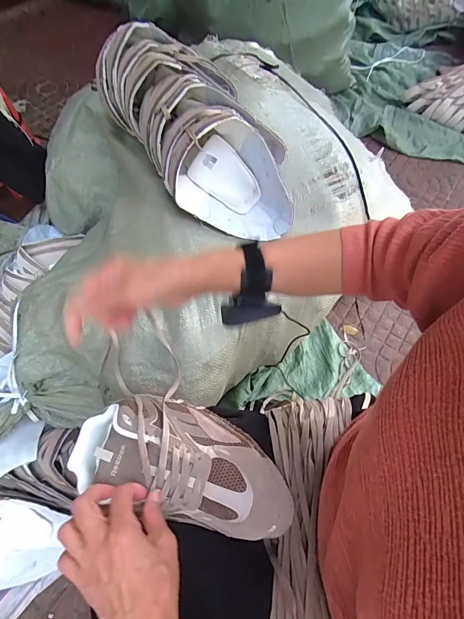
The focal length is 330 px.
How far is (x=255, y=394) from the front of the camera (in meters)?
0.77

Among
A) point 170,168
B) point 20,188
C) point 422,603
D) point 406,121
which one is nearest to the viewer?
point 422,603

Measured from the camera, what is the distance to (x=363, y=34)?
1.45 meters

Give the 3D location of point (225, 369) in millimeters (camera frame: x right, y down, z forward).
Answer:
(-12, 104, 575)

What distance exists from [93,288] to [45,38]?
1.67 meters

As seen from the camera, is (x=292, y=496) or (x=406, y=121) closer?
(x=292, y=496)

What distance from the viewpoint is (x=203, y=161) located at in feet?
1.92

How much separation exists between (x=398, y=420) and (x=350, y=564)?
0.450 feet

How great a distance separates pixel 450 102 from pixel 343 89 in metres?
0.41

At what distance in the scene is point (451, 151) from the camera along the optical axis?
1313mm

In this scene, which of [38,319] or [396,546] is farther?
[38,319]

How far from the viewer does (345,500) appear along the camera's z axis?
0.29 metres

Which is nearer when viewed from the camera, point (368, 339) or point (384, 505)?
point (384, 505)

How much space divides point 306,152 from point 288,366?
1.633 ft

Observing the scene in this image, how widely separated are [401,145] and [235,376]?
1.20 m

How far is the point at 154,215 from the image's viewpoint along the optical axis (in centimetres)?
60.3

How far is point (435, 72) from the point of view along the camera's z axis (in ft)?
4.94

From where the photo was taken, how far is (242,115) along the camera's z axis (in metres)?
0.54

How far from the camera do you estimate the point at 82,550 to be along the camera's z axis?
29.9 centimetres

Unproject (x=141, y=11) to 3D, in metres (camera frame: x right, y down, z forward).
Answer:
(-0.351, -1.149, 1.284)

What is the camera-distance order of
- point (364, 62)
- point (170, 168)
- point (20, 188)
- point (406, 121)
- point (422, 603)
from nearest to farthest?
point (422, 603), point (170, 168), point (20, 188), point (406, 121), point (364, 62)

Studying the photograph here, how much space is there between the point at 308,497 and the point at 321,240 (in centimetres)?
29.4

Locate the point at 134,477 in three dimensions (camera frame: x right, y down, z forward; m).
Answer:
(-0.111, 0.191, 0.380)
